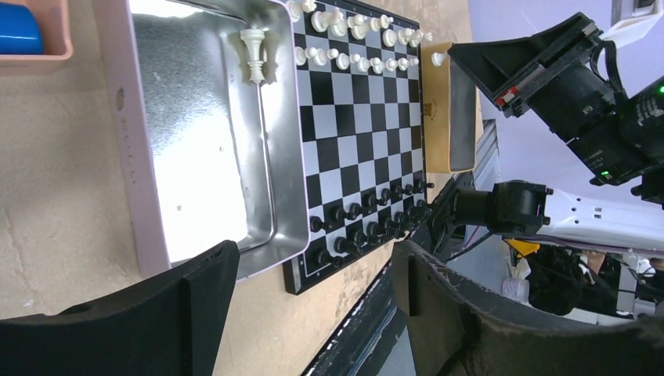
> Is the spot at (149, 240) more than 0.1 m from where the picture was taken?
yes
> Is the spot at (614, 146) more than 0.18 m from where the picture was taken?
yes
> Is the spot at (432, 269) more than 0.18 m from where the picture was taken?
no
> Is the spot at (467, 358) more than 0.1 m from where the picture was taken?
no
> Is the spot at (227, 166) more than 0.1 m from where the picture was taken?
yes
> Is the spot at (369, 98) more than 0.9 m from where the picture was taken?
no
